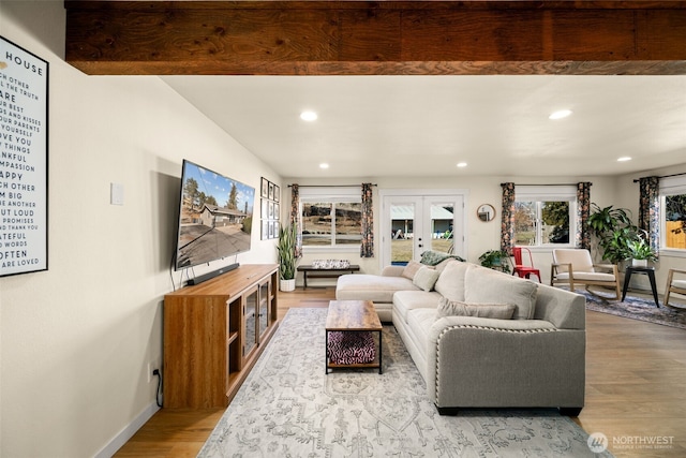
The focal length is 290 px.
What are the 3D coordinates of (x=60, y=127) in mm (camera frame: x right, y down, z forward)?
(-1322, -477, 1376)

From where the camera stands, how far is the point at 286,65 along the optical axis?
1489 mm

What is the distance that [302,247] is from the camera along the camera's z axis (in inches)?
257

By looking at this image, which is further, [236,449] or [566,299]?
[566,299]

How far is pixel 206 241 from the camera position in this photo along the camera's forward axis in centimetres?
250

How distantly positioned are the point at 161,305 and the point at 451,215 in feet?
18.9

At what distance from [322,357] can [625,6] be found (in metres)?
3.17

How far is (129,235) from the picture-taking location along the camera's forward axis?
6.02 feet

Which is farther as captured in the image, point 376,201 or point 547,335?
point 376,201

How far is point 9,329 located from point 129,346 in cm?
72

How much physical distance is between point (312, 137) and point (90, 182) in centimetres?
235

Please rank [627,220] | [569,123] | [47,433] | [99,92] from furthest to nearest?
[627,220] → [569,123] → [99,92] → [47,433]

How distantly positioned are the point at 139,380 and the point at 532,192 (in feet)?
23.8

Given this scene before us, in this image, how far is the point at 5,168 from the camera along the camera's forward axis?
3.65ft

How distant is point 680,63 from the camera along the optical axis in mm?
1472

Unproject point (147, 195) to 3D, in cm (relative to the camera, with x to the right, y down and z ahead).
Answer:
(-133, -23, 200)

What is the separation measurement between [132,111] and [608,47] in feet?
8.79

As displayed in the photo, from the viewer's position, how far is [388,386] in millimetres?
2354

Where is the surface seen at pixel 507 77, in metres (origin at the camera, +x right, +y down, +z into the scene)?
(1.18, -1.09, 2.11)

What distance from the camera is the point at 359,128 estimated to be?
318 cm

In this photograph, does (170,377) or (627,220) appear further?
(627,220)

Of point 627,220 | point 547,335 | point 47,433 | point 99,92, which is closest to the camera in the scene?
point 47,433

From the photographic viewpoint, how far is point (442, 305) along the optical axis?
2225 mm
